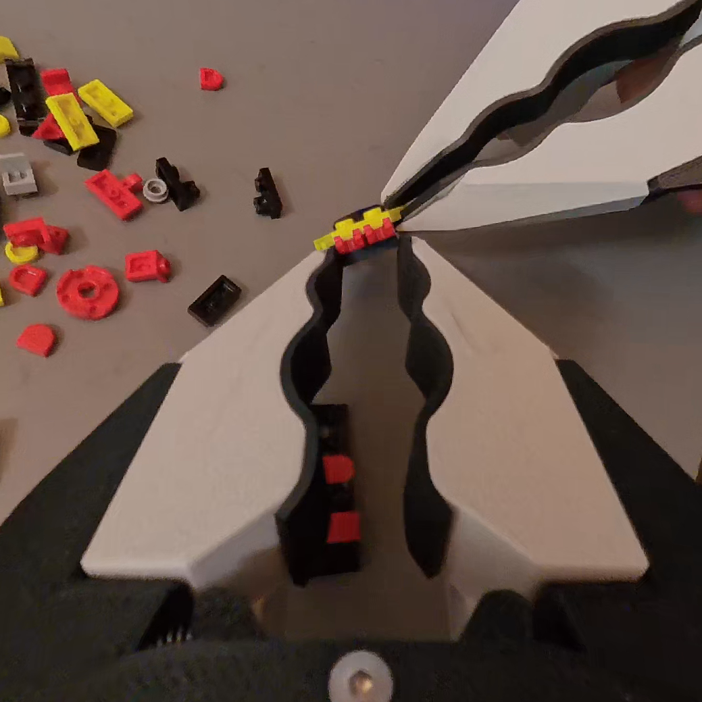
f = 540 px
What's the z-distance of the small build seen at column 357, row 231 from the camera? Roughly is fine.
approximately 151 mm
Is it the round red plate seen at column 87, row 291 or pixel column 471, row 191 that's closer to the camera?
pixel column 471, row 191
Between pixel column 584, row 515 and pixel column 663, row 257, what's closest to the camera?
pixel column 584, row 515
